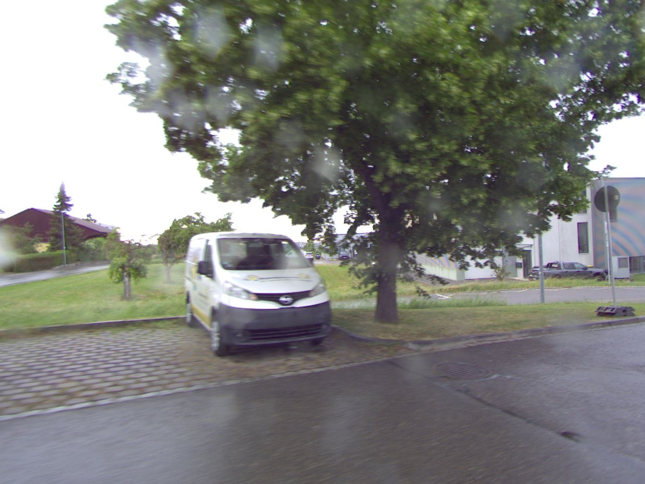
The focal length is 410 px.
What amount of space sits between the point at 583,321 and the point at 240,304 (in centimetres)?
685

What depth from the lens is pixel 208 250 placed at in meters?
6.63

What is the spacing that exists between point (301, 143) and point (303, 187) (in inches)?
44.5

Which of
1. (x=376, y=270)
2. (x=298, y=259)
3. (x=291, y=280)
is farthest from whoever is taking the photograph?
(x=376, y=270)

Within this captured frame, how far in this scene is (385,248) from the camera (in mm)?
8133

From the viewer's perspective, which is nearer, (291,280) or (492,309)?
(291,280)

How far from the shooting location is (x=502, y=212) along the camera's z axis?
258 inches

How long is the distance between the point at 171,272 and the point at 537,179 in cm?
4392

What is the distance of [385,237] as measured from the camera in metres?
7.93

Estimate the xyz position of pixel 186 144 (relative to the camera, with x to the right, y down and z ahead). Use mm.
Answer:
(-1954, -1344, 5936)

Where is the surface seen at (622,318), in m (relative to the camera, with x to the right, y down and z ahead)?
(6.51, 1.60, 8.63)

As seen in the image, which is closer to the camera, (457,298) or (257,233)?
(257,233)

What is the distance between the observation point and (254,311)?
547 cm

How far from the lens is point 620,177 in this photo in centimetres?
3518

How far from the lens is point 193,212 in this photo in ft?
167

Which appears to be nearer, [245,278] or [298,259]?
[245,278]

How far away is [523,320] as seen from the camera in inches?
315

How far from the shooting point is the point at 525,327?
23.9ft

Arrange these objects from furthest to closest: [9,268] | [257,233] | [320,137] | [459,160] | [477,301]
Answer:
[9,268] → [477,301] → [257,233] → [459,160] → [320,137]

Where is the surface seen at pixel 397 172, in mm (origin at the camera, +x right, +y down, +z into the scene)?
(979, -875, 5339)

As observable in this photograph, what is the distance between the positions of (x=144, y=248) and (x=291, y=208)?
28900mm

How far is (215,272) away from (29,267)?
2385 inches

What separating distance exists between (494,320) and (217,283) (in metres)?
5.55
